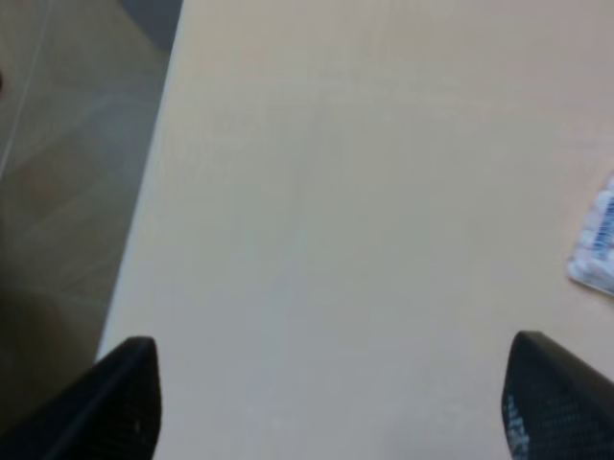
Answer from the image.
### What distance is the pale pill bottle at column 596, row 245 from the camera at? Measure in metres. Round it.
0.30 m

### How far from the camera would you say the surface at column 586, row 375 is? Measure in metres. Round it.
0.10 m

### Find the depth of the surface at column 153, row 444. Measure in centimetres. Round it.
12 cm

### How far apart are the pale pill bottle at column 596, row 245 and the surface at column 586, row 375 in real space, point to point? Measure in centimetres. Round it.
22 cm

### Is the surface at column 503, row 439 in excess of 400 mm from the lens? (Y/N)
N

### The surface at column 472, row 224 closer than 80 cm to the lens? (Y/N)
Y

